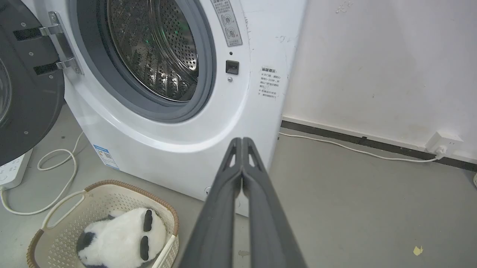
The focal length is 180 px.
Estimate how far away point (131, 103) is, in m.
0.455
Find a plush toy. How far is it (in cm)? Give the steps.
Position in the image: (119, 238)
Opposite edges: (79, 237), (166, 237)
Apparent size = 166 − 79 = 87 px
True size ≈ 21.4 cm
Depth = focal length × true size ÷ apparent size = 180 × 21.4 ÷ 87 = 44.3 cm
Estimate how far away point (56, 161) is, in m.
0.749
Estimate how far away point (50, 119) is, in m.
0.439
